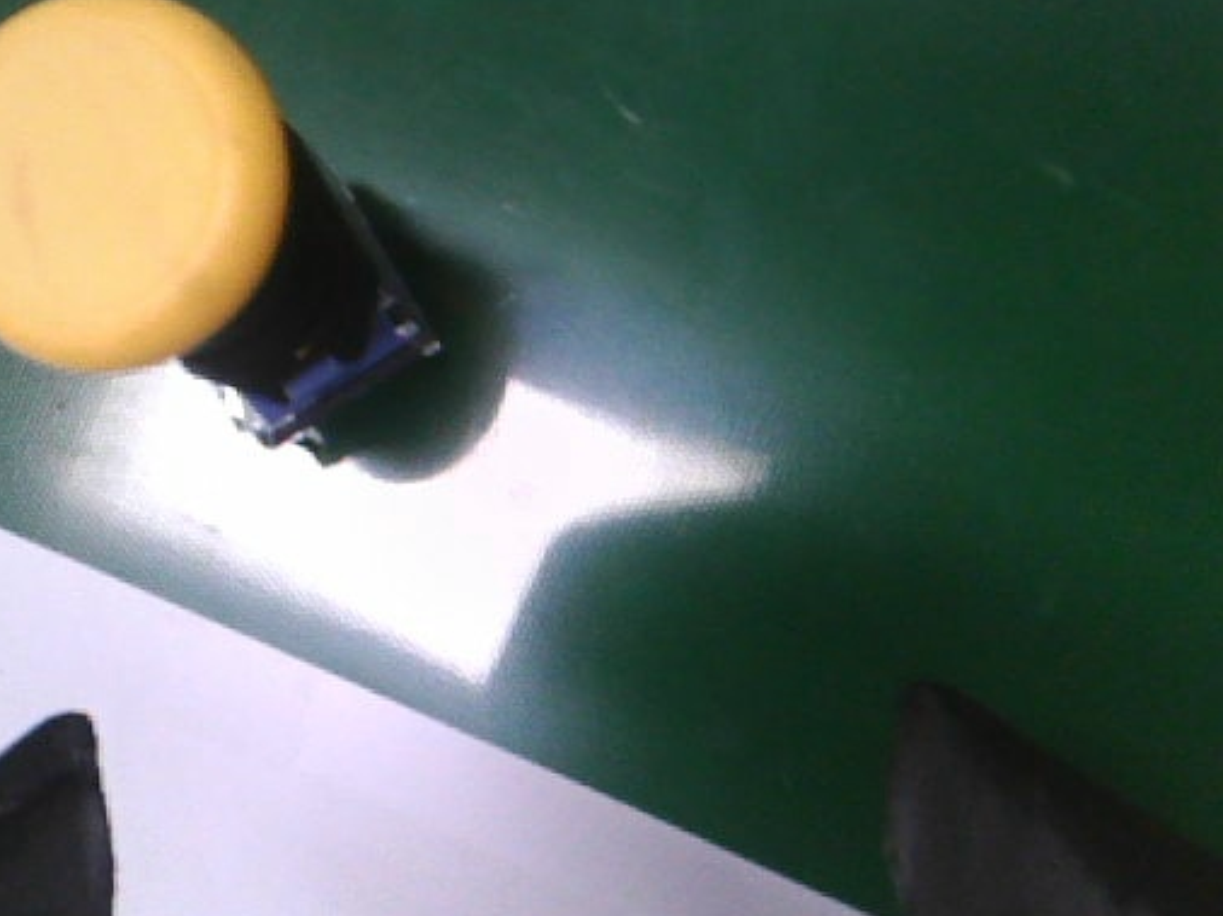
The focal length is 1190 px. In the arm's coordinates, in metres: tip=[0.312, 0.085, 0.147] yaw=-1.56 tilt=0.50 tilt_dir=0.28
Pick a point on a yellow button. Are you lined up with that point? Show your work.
Yellow button: at (102, 151)
Where the gripper would land: (574, 728)
Offset right in the image ≈ -0.031 m
Offset up in the image ≈ 0.059 m
Image right, in the arm's axes = (cos(yaw), sin(yaw)) = (cos(-1.56), sin(-1.56)) = (0.011, -1.000)
Image up, in the arm's axes = (-sin(yaw), cos(yaw)) = (1.000, 0.011)
Move = offset right × image right + offset up × image up = -0.031 × (0.011, -1.000) + 0.059 × (1.000, 0.011) = (0.059, 0.032) m
Goal = tip + move = (0.312, 0.085) + (0.059, 0.032) = (0.371, 0.117) m
Length of the move = √(0.059² + 0.032²) = 0.067 m
Lined up (within 0.02 m)? 0.067 ≥ 0.02, so no
